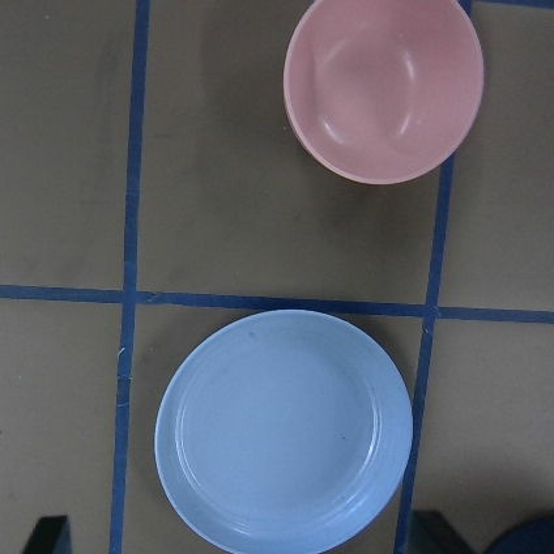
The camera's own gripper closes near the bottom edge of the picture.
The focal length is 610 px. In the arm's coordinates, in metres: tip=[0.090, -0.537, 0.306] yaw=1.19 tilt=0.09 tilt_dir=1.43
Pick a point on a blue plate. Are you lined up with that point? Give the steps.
Blue plate: at (285, 418)
Where the gripper would land: (173, 352)
Error right in the picture ≈ 0.088 m
Error up in the picture ≈ -0.058 m
Picture right, in the arm's axes = (cos(yaw), sin(yaw)) = (cos(1.19), sin(1.19)) = (0.372, 0.928)
Picture up, in the arm's axes = (-sin(yaw), cos(yaw)) = (-0.928, 0.372)
Move = error right × picture right + error up × picture up = 0.088 × (0.372, 0.928) + (-0.058) × (-0.928, 0.372) = (0.087, 0.060) m
Target = tip + move = (0.090, -0.537) + (0.087, 0.060) = (0.177, -0.477) m
Length of the move = √(0.087² + 0.060²) = 0.106 m
Lined up (within 0.02 m)? 0.106 ≥ 0.02, so no
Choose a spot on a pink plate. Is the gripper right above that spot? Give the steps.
Pink plate: at (384, 75)
Where the gripper would land: (173, 352)
Error right in the picture ≈ 0.159 m
Error up in the picture ≈ 0.201 m
Picture right, in the arm's axes = (cos(yaw), sin(yaw)) = (cos(1.19), sin(1.19)) = (0.372, 0.928)
Picture up, in the arm's axes = (-sin(yaw), cos(yaw)) = (-0.928, 0.372)
Move = error right × picture right + error up × picture up = 0.159 × (0.372, 0.928) + 0.201 × (-0.928, 0.372) = (-0.127, 0.222) m
Target = tip + move = (0.090, -0.537) + (-0.127, 0.222) = (-0.037, -0.315) m
Length of the move = √((-0.127)² + 0.222²) = 0.256 m
Lined up (within 0.02 m)? 0.256 ≥ 0.02, so no
